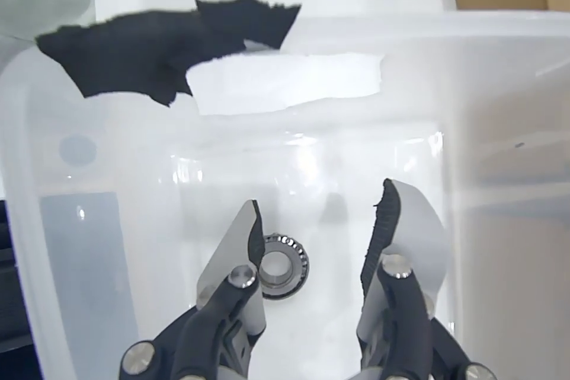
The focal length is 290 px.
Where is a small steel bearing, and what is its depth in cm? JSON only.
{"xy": [282, 273], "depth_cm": 16.8}
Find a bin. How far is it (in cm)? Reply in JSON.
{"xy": [530, 256], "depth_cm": 12.7}
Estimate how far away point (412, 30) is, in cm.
8.1
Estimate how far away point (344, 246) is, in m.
0.178
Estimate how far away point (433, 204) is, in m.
0.181
